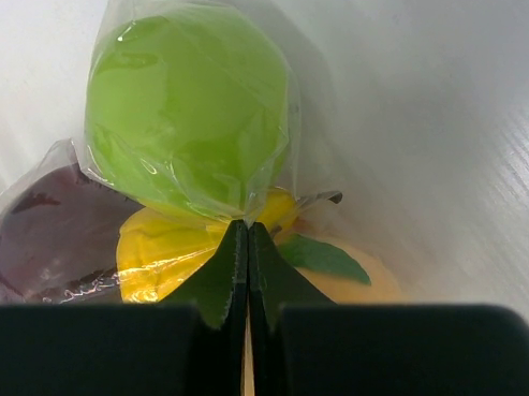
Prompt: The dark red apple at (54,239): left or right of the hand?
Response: left

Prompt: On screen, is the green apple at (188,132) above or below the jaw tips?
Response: above

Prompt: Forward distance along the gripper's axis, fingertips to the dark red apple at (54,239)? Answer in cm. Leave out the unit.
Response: 2.6

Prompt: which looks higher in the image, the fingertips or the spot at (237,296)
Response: the fingertips

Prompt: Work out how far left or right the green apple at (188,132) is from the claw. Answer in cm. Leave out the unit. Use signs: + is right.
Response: -1.8

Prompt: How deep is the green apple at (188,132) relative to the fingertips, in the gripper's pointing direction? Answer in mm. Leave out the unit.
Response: 14

